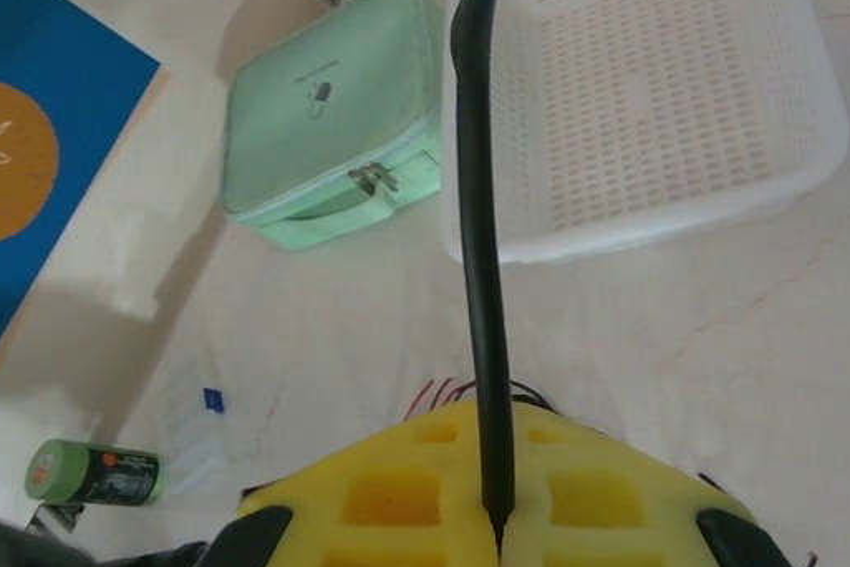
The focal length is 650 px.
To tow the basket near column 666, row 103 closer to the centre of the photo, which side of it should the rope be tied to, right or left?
left
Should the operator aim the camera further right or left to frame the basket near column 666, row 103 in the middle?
right
